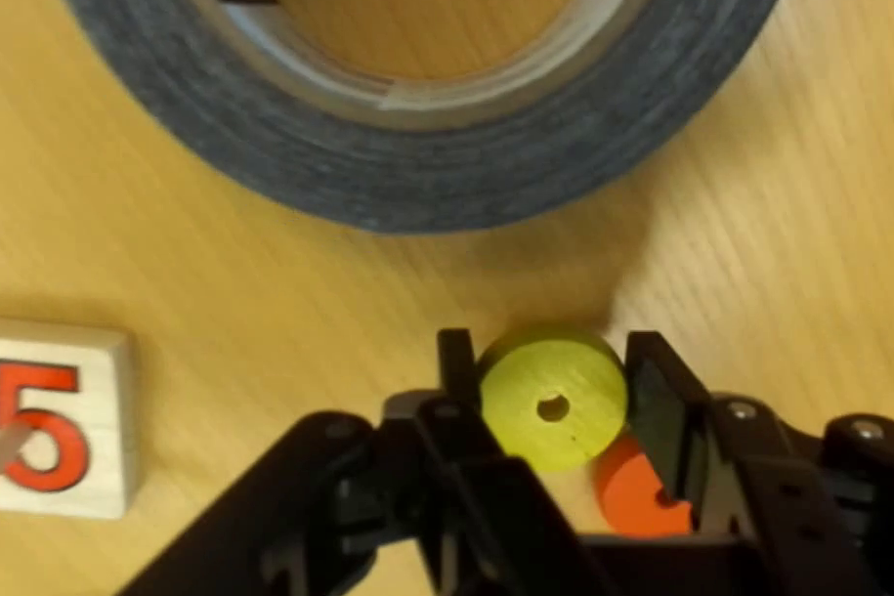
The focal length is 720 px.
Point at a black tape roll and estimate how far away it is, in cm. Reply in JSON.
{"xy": [399, 182], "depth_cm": 12.6}
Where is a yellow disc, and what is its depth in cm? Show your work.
Location: (550, 437)
Edges: (548, 324), (560, 471)
Apparent size = sqrt((560 - 548)^2 + (471 - 324)^2) = 147 px
Actual size: about 3.6 cm
Distance = focal length * actual size / apparent size = 720 * 3.6 / 147 = 17.6 cm
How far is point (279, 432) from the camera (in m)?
0.202
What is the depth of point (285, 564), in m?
0.093
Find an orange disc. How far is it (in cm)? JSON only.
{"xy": [635, 499], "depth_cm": 19.6}
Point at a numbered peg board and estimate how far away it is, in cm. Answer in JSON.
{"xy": [107, 391], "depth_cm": 18.5}
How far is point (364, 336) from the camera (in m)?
0.190
